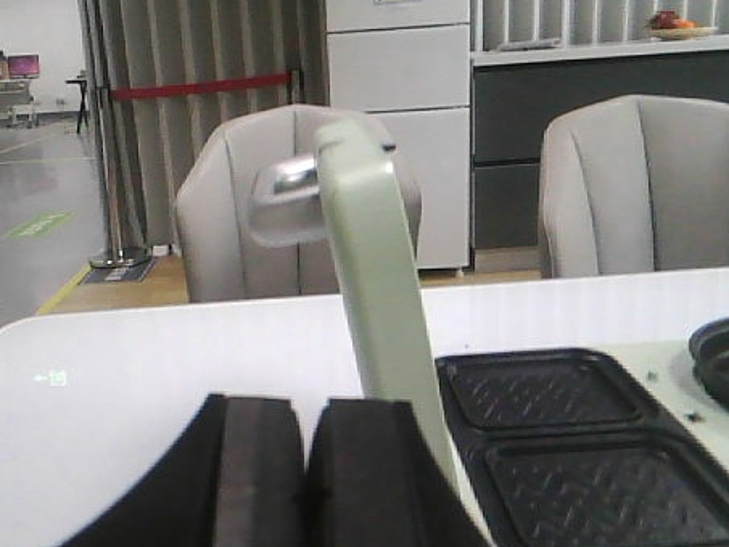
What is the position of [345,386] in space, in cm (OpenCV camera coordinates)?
(-1.7, 10.1, 69.8)

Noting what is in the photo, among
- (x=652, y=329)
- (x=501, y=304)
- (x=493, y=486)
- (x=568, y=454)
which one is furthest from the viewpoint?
(x=501, y=304)

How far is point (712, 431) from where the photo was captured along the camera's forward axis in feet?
1.567

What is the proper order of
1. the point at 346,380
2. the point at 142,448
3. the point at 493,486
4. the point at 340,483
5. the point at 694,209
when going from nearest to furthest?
the point at 340,483 < the point at 493,486 < the point at 142,448 < the point at 346,380 < the point at 694,209

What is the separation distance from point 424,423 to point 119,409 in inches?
16.12

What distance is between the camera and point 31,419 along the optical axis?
2.157 ft

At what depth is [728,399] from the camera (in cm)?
50.1

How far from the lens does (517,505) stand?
421 millimetres

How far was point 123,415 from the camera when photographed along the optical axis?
0.656m

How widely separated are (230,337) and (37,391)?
0.200 metres

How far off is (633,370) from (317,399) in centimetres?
25.5

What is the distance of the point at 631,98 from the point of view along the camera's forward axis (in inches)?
57.35

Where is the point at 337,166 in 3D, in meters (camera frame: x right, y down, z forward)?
(-0.012, -0.047, 0.345)

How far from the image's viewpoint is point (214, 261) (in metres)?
1.558

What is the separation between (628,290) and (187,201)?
2.907 ft

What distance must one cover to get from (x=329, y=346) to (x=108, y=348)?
0.757 ft

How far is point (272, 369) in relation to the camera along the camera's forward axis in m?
0.742

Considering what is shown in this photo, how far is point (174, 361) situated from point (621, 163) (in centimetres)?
95.3

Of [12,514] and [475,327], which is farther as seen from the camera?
[475,327]

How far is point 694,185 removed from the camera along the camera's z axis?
141.4cm

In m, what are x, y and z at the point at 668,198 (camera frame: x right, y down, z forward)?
(0.528, -0.130, 1.425)

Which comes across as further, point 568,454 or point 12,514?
point 12,514

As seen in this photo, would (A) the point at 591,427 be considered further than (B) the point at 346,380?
No
